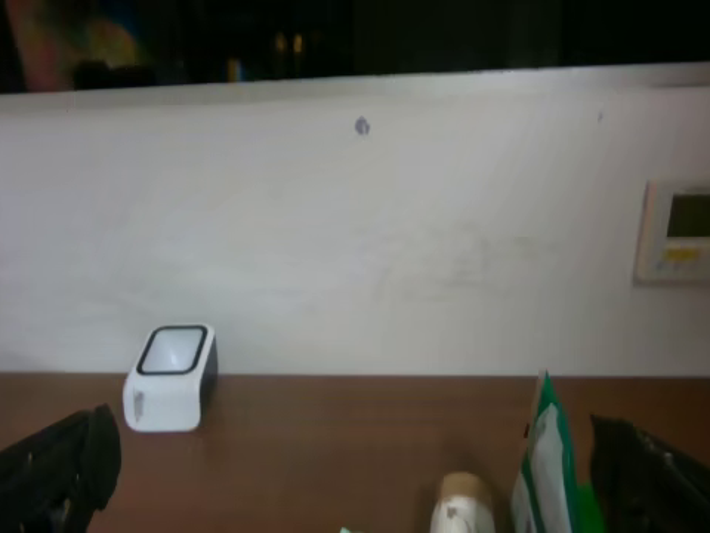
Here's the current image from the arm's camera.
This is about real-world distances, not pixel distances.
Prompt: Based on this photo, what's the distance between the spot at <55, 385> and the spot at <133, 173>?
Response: Roughly 0.32 metres in a straight line.

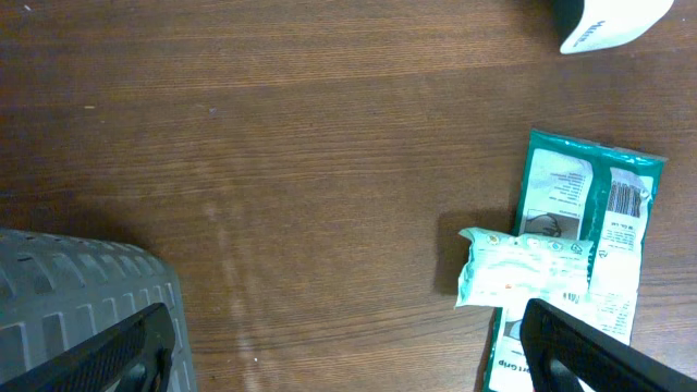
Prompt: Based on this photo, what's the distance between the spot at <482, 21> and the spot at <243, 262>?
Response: Roughly 0.37 metres in a straight line.

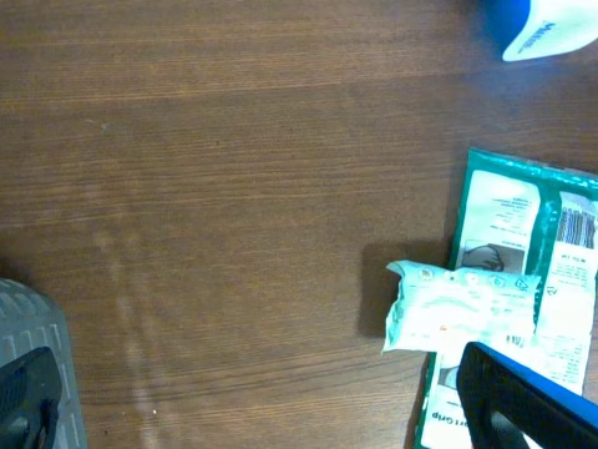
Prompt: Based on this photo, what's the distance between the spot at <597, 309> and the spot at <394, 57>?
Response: Roughly 0.30 metres in a straight line.

